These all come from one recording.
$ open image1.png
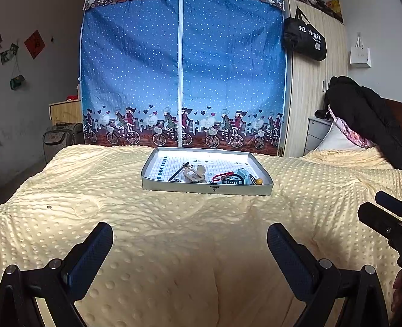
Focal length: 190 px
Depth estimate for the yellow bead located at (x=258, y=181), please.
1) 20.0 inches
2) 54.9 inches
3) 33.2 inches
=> 1
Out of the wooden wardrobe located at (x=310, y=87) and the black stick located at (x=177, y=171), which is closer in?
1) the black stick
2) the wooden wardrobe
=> 1
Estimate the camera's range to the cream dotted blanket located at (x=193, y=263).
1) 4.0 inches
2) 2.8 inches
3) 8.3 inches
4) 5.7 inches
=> 3
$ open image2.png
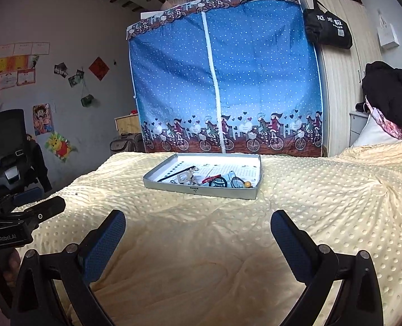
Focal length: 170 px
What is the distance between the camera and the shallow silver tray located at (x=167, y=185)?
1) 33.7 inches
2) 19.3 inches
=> 2
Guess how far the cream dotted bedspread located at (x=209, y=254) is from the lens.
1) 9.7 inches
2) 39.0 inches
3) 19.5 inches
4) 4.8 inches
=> 1
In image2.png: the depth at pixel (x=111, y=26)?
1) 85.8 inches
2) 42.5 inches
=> 1
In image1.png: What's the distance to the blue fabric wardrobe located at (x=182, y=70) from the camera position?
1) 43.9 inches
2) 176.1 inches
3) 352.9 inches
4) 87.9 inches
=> 1
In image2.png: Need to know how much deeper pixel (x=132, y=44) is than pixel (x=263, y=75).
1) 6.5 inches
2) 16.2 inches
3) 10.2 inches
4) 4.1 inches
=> 3
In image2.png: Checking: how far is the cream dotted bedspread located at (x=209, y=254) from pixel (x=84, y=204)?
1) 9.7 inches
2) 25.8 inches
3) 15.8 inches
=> 3
